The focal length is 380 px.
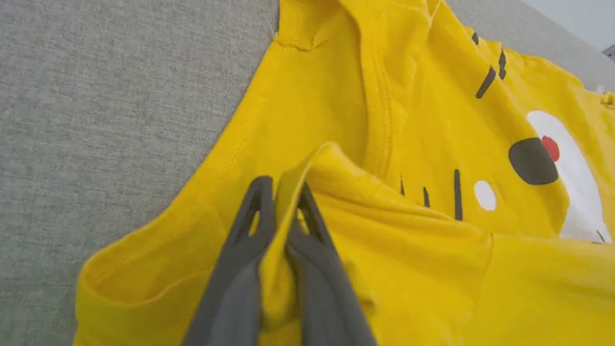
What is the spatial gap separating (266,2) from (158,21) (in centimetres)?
6.1

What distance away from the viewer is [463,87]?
0.802 ft

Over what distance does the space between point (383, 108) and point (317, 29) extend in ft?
0.178

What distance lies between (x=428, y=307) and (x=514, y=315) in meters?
0.060

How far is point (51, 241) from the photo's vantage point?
108 millimetres

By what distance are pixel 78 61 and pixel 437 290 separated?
6.24 inches

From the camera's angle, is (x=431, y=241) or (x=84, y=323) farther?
(x=431, y=241)

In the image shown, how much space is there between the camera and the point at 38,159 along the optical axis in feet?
0.367

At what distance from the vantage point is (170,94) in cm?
14.2

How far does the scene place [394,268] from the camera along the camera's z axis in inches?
5.54

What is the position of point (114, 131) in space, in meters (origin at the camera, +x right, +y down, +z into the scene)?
(-0.069, -0.015, 0.127)

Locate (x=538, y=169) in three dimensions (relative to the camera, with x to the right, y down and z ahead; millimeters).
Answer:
(142, -2, 247)

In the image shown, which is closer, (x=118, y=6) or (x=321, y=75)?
(x=118, y=6)

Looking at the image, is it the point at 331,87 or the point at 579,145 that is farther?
the point at 579,145

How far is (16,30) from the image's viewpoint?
120 mm

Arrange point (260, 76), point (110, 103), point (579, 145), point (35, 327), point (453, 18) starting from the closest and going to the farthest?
point (35, 327) < point (110, 103) < point (260, 76) < point (453, 18) < point (579, 145)

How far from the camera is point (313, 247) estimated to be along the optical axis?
0.081 meters

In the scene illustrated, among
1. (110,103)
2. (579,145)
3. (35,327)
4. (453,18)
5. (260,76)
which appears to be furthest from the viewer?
(579,145)

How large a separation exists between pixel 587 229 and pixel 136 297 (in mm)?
268

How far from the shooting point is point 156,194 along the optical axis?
0.128m

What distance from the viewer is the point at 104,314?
10.2cm

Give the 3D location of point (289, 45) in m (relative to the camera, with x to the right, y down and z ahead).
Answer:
(-0.009, -0.062, 0.179)

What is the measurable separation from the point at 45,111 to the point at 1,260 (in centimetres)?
5.0
